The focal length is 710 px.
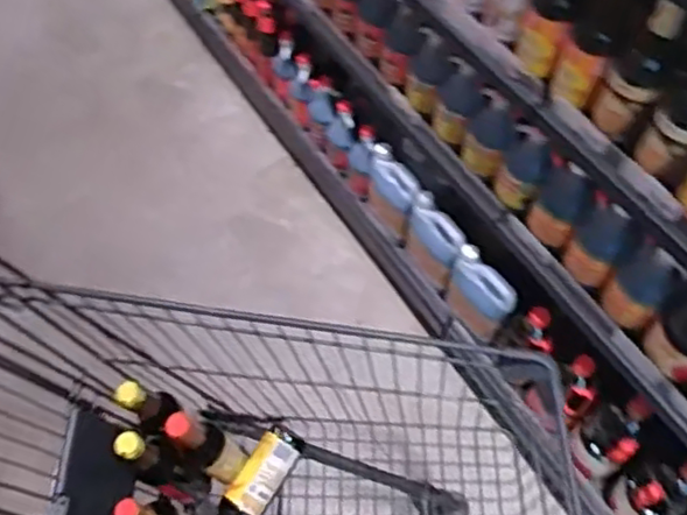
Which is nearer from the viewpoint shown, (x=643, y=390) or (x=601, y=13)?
(x=601, y=13)

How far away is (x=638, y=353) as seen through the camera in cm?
111.7

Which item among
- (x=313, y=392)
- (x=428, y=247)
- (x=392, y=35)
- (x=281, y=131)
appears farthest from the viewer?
(x=281, y=131)

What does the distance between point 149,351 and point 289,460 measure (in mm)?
292

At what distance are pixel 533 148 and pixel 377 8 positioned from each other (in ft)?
1.362

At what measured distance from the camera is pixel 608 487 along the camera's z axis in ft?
4.483

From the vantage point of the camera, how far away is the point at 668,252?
3.264 ft

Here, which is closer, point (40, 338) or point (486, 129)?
point (40, 338)

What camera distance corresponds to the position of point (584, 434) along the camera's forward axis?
4.357ft

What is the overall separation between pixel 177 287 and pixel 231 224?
226 millimetres

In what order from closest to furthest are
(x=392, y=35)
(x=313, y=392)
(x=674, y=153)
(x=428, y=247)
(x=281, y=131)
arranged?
(x=674, y=153) → (x=313, y=392) → (x=392, y=35) → (x=428, y=247) → (x=281, y=131)

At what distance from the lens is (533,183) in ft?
3.816

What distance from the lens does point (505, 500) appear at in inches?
41.83

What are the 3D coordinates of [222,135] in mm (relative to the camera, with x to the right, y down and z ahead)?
(-347, -348, 2004)

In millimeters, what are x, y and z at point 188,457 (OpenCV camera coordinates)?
(-217, 278, 998)

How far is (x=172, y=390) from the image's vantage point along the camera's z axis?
1.090 meters

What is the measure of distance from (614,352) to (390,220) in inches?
23.88

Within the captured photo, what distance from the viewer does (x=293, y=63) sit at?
170.5 centimetres

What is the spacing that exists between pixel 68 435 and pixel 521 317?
836 mm

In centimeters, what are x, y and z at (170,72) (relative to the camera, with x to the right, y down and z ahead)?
(-51.3, -54.9, 207.1)

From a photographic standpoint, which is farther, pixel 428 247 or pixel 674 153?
pixel 428 247

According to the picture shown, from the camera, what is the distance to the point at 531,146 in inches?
44.69

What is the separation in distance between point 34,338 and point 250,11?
111.3 centimetres
